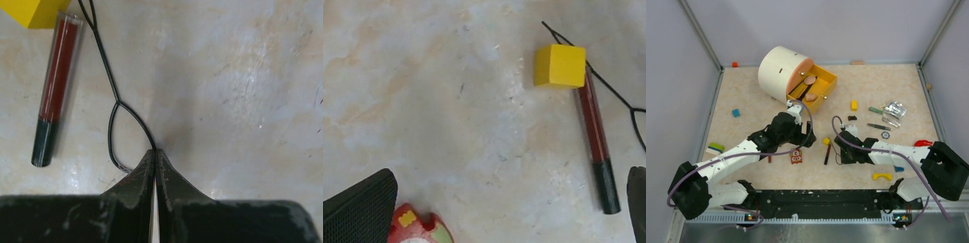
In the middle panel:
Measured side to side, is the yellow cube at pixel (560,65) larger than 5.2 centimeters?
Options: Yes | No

No

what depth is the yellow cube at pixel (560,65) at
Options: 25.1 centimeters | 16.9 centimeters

25.1 centimeters

